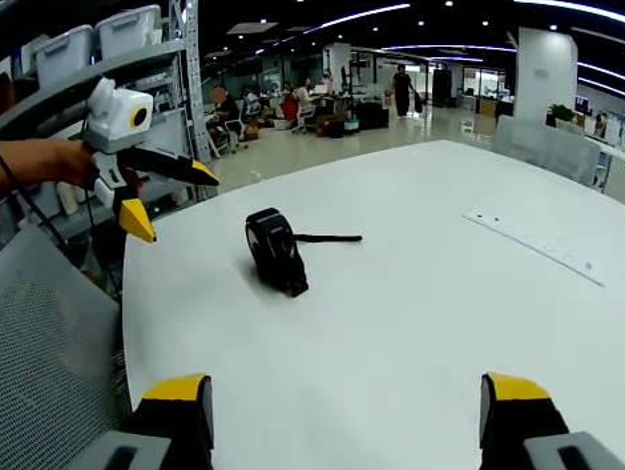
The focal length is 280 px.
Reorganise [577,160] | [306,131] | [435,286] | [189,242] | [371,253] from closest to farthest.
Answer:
1. [435,286]
2. [371,253]
3. [189,242]
4. [577,160]
5. [306,131]

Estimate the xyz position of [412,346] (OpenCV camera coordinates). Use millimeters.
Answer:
(99, 113, 253)

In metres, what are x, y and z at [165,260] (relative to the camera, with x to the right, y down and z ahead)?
(-0.257, 0.041, 0.439)

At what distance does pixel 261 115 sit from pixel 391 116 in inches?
104.80

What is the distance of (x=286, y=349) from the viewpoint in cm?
26.9

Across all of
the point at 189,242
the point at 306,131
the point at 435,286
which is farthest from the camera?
the point at 306,131

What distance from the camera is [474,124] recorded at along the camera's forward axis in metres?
3.98

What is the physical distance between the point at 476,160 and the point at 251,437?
95.9cm

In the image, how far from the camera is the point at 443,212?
1.613ft

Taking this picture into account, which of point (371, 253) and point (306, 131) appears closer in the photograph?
point (371, 253)

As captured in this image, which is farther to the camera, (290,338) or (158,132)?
(158,132)

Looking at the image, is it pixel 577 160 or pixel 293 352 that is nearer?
pixel 293 352

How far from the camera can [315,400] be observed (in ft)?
0.71

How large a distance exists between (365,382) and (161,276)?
344 mm

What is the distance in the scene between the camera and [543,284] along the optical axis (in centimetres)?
29.0

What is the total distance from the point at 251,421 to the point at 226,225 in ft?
1.26

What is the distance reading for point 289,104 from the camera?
5176mm

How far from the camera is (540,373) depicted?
18.5 centimetres

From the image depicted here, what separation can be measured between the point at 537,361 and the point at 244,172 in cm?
348.8

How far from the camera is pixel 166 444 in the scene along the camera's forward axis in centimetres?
6.3

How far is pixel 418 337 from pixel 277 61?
6655 millimetres

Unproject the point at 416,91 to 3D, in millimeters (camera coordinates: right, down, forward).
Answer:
(2007, -2933, 4845)

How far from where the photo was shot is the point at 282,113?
5.36 metres
